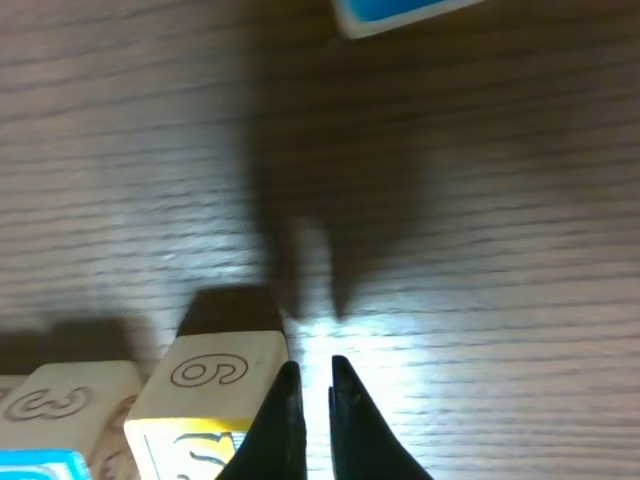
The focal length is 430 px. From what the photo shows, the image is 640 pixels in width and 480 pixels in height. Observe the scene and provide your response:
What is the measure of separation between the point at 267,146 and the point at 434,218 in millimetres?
40

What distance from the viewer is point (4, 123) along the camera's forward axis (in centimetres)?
9.4

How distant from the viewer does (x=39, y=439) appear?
0.093 m

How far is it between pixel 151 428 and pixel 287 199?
0.184 feet

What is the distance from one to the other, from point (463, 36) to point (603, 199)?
0.046m

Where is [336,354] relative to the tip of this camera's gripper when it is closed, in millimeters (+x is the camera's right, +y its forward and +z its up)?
(8, 17, 5)

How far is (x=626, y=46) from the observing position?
0.084 m

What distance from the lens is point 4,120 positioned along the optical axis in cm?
9.4

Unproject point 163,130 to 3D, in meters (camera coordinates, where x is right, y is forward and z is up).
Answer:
(-0.034, 0.093, 0.024)

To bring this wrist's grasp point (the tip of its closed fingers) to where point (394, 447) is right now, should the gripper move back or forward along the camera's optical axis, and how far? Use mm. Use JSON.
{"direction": "back", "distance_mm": 35}

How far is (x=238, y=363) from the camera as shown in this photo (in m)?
0.098

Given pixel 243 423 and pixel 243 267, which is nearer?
pixel 243 423

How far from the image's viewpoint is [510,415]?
0.383ft

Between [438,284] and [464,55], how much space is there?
50mm

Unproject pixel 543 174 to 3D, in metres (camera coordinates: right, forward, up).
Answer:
(0.047, 0.093, 0.014)

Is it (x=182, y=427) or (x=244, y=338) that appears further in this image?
(x=244, y=338)

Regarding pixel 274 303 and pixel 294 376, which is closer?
pixel 294 376

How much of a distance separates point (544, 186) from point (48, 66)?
0.359 feet

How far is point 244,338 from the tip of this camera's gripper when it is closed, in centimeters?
2.2

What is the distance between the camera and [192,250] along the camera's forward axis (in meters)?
0.103

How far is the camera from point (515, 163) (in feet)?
0.305

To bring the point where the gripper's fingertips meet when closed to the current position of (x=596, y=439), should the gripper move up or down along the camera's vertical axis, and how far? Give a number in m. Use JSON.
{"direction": "down", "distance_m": 0.019}

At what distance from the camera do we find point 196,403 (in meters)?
0.088

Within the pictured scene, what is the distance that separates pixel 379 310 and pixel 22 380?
10.2 centimetres

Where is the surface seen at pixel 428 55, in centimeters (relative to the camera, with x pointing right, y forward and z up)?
(2.1, 8.6, 3.7)
